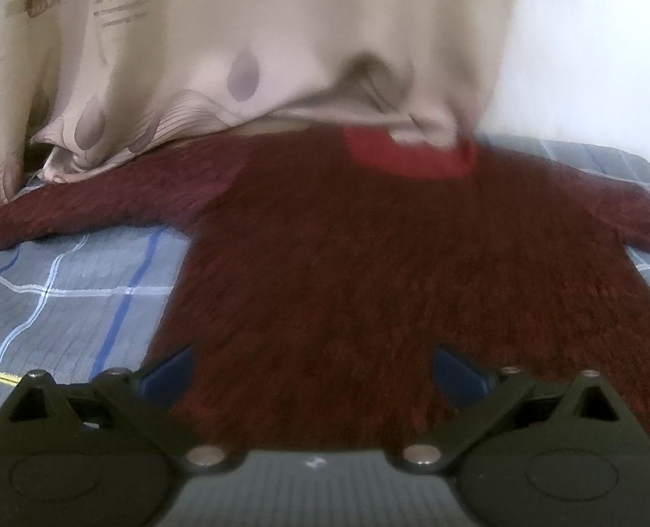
At what distance from the camera does the surface at <379, 161> appear? [cm] -> 41.5
How far is the surface at <300, 309> from the surface at <75, 193>? [cm] -> 36.1
Distance from camera to the surface at <300, 309>: does it exceed 10 cm? Write 1 for yes and 0 for no. -> 1
Say the depth of the surface at <21, 365>. [cm] -> 21.5
